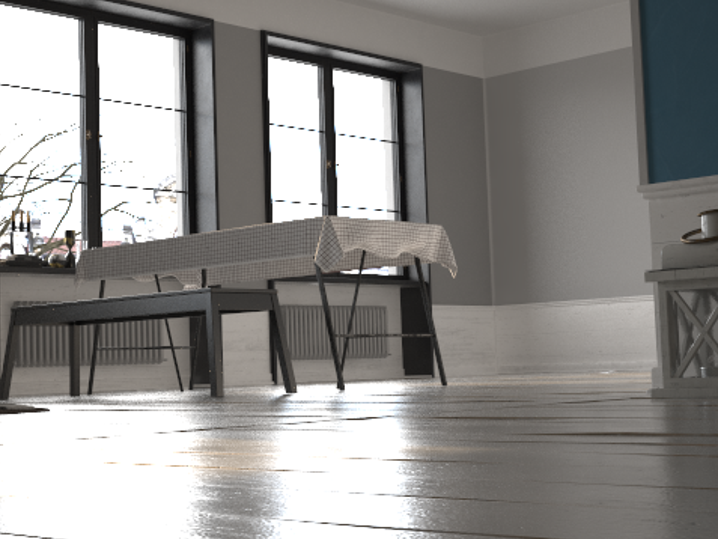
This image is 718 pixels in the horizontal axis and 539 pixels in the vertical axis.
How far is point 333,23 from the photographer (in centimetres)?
1048

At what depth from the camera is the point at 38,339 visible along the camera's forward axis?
28.0 feet

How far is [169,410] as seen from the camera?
377 centimetres

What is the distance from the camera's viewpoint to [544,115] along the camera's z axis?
11402 millimetres

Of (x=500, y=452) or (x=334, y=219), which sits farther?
(x=334, y=219)

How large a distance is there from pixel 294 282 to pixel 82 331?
6.05 feet

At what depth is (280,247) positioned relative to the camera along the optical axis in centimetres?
613

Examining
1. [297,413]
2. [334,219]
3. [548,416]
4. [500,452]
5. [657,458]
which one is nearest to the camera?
[657,458]

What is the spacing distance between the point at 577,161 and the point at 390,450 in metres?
9.74

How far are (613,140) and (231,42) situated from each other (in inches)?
131

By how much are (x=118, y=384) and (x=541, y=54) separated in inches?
188

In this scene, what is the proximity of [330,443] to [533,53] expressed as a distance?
392 inches

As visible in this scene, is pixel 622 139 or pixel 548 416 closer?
pixel 548 416

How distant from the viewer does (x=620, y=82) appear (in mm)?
10891

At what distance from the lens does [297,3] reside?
10.2 metres

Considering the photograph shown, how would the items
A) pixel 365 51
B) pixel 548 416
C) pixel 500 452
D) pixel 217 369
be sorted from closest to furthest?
pixel 500 452 → pixel 548 416 → pixel 217 369 → pixel 365 51

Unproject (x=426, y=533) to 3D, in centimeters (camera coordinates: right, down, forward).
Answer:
(4, 17, 85)

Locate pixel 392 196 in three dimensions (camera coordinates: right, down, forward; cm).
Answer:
(28, -62, 1138)

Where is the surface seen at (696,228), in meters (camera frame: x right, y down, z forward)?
(0.94, -0.12, 3.72)

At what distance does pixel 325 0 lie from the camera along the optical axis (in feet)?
34.2

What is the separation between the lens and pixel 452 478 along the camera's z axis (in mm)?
1246

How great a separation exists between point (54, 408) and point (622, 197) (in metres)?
7.18

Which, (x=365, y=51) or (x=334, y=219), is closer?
(x=334, y=219)
